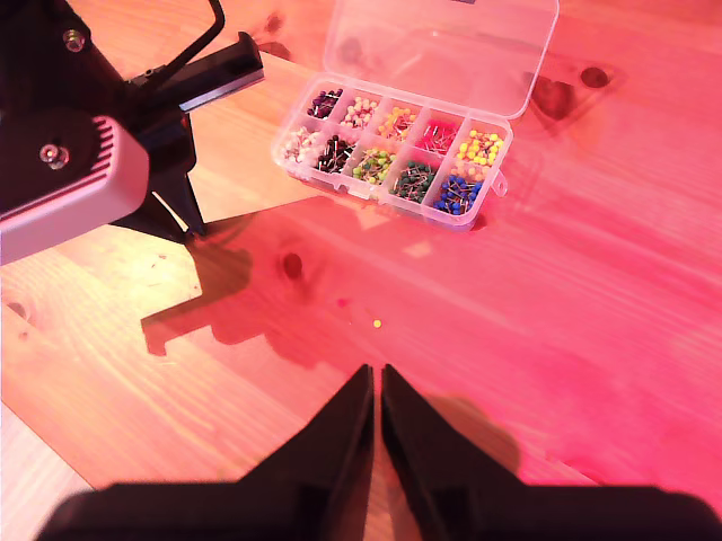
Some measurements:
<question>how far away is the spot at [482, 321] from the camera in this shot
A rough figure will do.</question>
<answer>0.25 meters</answer>
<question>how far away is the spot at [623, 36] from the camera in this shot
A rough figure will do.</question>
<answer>0.29 meters</answer>
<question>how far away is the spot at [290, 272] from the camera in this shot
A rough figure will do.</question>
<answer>0.28 meters</answer>
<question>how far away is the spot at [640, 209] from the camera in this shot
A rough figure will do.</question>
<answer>0.25 meters</answer>
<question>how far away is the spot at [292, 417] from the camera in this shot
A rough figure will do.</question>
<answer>0.25 meters</answer>
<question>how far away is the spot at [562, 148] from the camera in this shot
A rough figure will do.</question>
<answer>0.27 meters</answer>
